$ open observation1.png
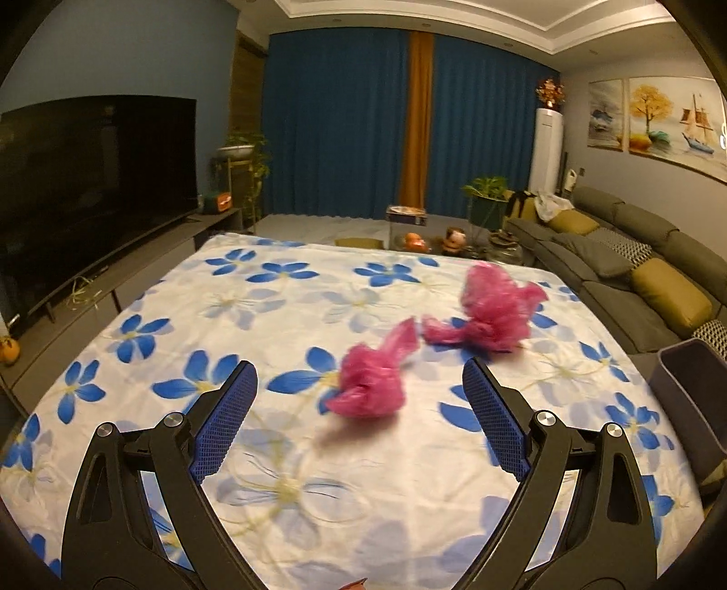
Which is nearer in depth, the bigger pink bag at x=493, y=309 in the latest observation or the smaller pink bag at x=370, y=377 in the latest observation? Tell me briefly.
Should be the smaller pink bag.
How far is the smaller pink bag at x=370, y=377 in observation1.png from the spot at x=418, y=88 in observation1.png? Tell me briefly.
About 324.7 centimeters apart.
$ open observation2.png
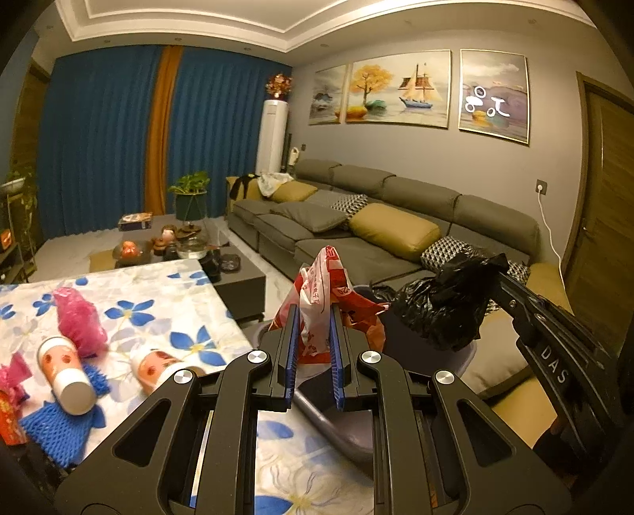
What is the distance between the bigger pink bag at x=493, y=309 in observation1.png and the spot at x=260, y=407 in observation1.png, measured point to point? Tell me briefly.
25.2 centimeters
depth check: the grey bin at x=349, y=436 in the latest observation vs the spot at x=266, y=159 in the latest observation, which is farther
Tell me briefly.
It's the spot at x=266, y=159 in the latest observation.
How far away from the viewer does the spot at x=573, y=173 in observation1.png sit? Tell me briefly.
Roughly 223.7 centimeters from the viewpoint.
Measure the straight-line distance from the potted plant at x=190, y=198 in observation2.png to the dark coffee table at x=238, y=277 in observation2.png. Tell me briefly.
That's roughly 51.7 centimeters.
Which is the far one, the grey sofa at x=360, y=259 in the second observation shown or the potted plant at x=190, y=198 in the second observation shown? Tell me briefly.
It's the grey sofa.
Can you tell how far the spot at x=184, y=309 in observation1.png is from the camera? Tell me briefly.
32.5 centimeters from the camera.
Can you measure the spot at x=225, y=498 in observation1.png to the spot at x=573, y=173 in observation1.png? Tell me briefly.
Looks like 358.9 centimeters.
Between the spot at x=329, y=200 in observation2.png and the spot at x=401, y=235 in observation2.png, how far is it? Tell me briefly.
Close to 78.5 centimeters.
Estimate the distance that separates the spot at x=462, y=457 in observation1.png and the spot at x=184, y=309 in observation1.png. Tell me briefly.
Around 36.8 centimeters, point to point.
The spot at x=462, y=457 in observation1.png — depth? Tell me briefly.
It's 17.6 centimeters away.
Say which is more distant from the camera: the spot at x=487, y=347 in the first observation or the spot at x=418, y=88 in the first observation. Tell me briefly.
The farther one is the spot at x=418, y=88 in the first observation.
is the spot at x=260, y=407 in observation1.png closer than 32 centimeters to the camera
yes
